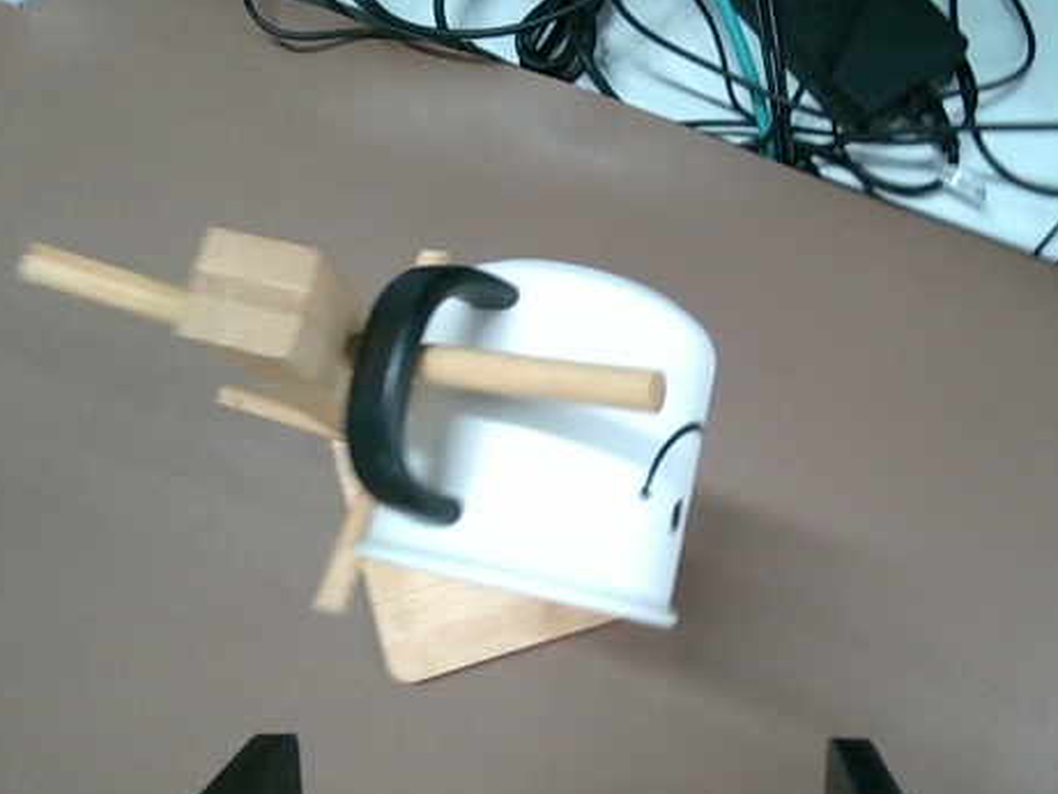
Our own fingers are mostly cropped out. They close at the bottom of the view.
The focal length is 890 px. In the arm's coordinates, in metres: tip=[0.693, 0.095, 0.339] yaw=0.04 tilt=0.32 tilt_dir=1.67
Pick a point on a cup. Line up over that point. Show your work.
Cup: at (553, 463)
Going straight down, the gripper lands at: (617, 701)
Error right in the picture ~ -0.006 m
Error up in the picture ~ 0.070 m
Picture right, in the arm's axes = (cos(yaw), sin(yaw)) = (cos(0.04), sin(0.04)) = (0.999, 0.040)
Picture up, in the arm's axes = (-sin(yaw), cos(yaw)) = (-0.040, 0.999)
Move = error right * picture right + error up * picture up = -0.006 * (0.999, 0.040) + 0.070 * (-0.040, 0.999) = (-0.009, 0.070) m
New position = tip + move = (0.693, 0.095) + (-0.009, 0.070) = (0.684, 0.165) m
Distance to move = sqrt((-0.009)**2 + 0.070**2) = 0.071 m
Lined up before moving (within 0.02 m)? 0.071 >= 0.02, so no
